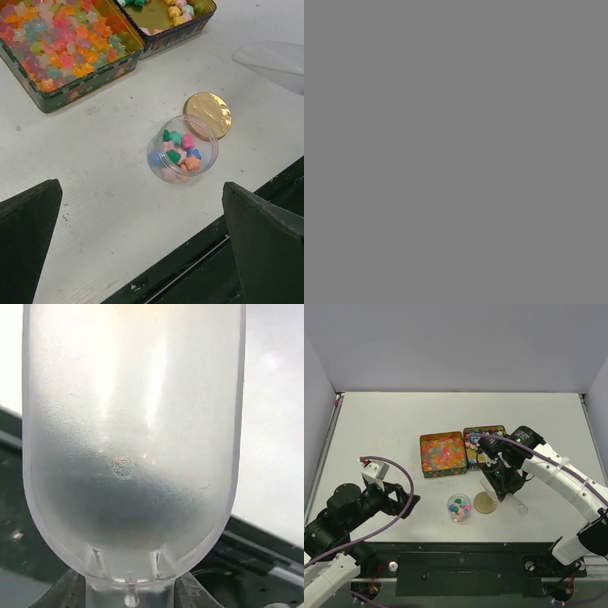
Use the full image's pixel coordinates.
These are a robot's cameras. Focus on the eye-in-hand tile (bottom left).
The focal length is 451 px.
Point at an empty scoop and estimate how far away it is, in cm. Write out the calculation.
Pixel: (130, 421)
Endpoints: (31, 513), (229, 513)
Size in pixels = 229 − 31 = 198 px
Physical size ≈ 5.5 cm
Distance = focal length × physical size ÷ size in pixels = 451 × 5.5 ÷ 198 = 12.5 cm
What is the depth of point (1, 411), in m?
0.314
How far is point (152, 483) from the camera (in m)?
0.118
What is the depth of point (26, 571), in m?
0.426
